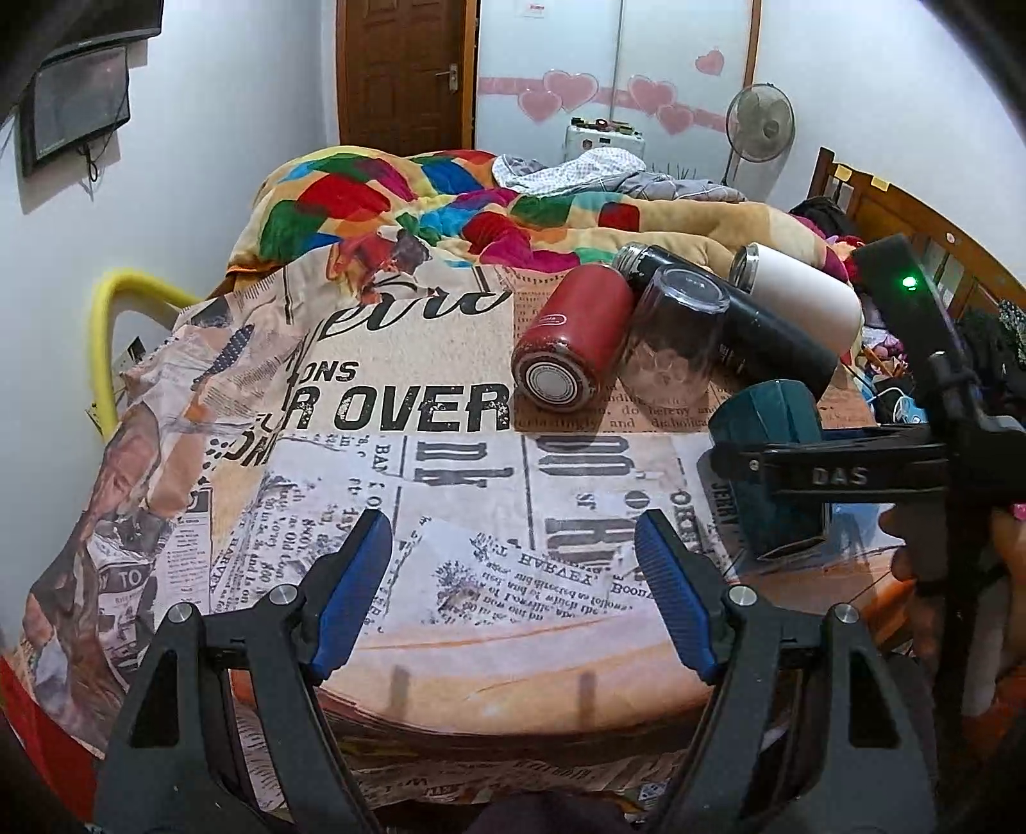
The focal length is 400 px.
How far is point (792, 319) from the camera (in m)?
0.289
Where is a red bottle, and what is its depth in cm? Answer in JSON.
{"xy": [568, 351], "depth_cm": 21.5}
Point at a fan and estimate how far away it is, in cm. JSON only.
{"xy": [749, 131], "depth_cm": 117.9}
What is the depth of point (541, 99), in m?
1.543
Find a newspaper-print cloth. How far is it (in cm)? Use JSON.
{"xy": [514, 658], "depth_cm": 15.9}
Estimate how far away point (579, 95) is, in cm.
151.8
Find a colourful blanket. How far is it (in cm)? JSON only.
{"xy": [333, 198], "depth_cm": 57.1}
